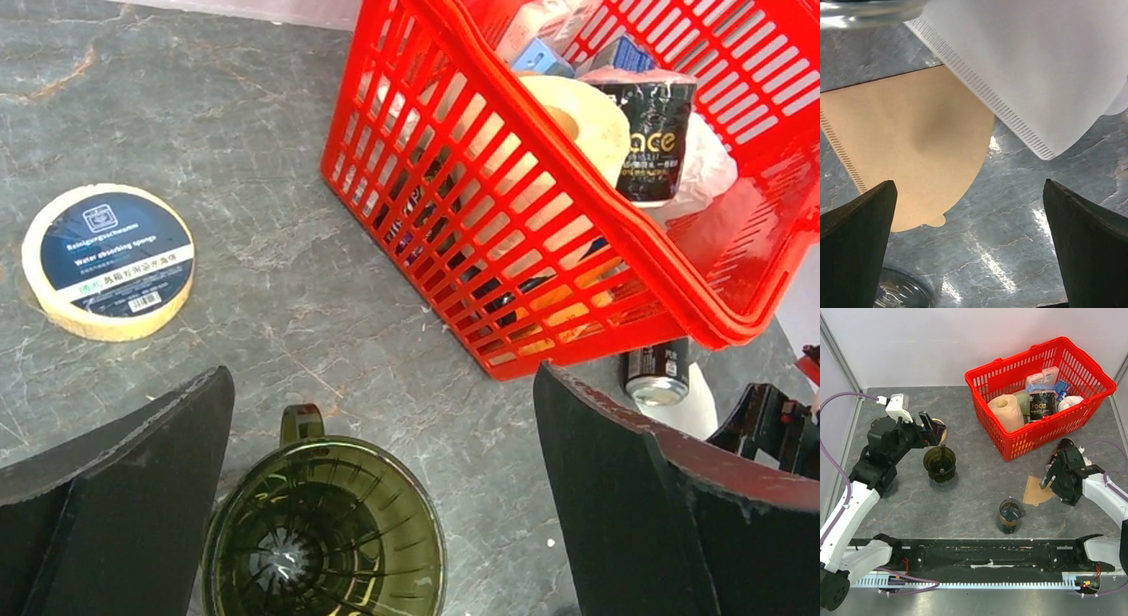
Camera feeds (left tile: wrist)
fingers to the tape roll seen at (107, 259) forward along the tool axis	181 millimetres
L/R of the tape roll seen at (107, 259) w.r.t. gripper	left
